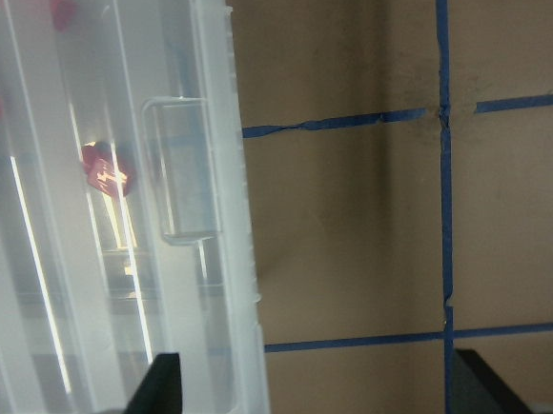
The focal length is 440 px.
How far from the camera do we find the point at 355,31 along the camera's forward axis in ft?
1.290

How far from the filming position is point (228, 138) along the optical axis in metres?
0.261

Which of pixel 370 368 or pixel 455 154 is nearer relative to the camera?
pixel 455 154

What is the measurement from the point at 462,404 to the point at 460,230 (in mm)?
330

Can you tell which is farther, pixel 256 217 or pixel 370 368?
pixel 370 368

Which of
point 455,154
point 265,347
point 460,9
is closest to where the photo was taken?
point 460,9

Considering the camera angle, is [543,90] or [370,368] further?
[370,368]

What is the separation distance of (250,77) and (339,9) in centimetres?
10.1

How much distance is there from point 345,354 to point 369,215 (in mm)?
161

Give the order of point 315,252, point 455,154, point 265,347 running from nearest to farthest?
point 455,154, point 315,252, point 265,347

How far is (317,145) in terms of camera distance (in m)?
0.424

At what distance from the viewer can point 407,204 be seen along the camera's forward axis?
434 millimetres

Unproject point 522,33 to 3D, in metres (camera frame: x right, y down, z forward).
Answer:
(0.220, -0.155, 0.385)

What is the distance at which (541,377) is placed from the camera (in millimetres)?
480

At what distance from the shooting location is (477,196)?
428 millimetres

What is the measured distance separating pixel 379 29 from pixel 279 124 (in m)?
0.124

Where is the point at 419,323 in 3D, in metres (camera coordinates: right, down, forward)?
(0.153, 0.124, 0.470)

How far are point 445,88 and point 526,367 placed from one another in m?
0.318

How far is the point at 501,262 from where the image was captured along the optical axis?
17.54 inches

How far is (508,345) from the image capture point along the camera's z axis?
0.471m

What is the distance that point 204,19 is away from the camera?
0.242 metres

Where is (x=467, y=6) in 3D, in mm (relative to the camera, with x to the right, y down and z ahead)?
(169, -177, 381)

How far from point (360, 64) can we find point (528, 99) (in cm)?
15.9
